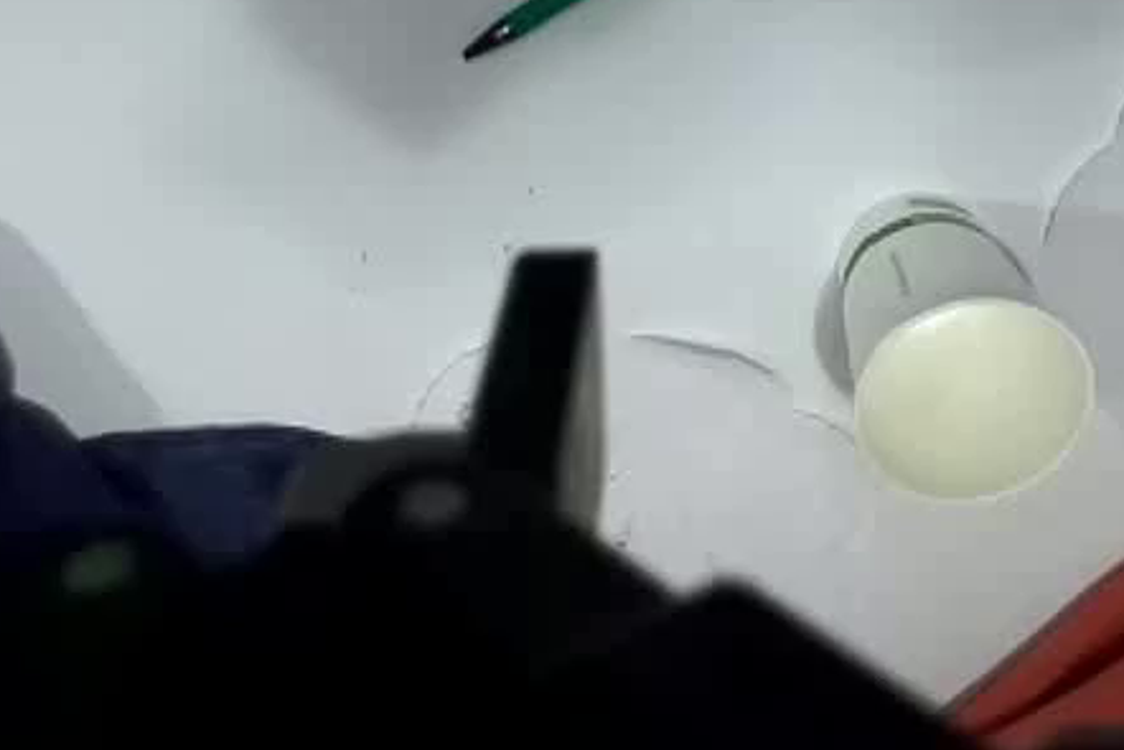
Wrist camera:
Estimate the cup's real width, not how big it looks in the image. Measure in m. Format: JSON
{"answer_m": 0.079}
